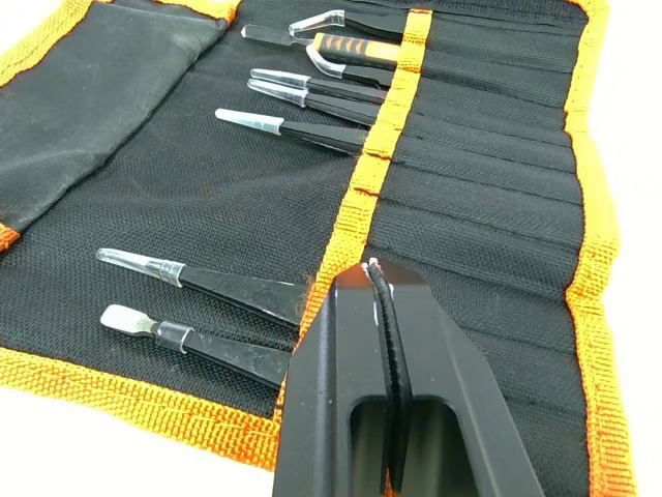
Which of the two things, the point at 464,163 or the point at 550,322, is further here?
the point at 464,163

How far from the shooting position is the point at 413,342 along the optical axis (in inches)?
2.53

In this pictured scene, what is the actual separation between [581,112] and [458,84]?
48 mm

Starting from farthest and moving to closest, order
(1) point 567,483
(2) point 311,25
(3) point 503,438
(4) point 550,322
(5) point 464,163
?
(2) point 311,25
(5) point 464,163
(4) point 550,322
(1) point 567,483
(3) point 503,438

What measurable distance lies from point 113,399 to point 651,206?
16.2 centimetres

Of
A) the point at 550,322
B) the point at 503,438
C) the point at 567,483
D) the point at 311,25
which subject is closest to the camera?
the point at 503,438

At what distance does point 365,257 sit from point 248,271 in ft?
0.111

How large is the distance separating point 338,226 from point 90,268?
2.91 inches

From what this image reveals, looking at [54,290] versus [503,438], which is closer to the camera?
[503,438]

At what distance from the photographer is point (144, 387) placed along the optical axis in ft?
0.303

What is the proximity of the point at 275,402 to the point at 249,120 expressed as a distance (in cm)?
10.3

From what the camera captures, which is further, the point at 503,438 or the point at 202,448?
the point at 202,448

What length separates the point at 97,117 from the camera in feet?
0.480

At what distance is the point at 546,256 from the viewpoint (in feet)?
0.360

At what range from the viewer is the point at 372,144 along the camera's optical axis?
13.8 centimetres

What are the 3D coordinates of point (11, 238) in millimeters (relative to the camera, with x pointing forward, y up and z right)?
(115, 2, -92)

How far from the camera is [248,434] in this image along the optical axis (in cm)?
8.7

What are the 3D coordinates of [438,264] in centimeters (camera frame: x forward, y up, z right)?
(11.6, -0.5, 3.1)

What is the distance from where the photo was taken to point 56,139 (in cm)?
14.0

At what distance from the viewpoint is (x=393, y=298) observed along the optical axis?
75mm

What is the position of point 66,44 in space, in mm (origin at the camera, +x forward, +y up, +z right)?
(172, 87, -114)

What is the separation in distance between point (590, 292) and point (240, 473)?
9.7 cm

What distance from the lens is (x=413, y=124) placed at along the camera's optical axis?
0.474 ft
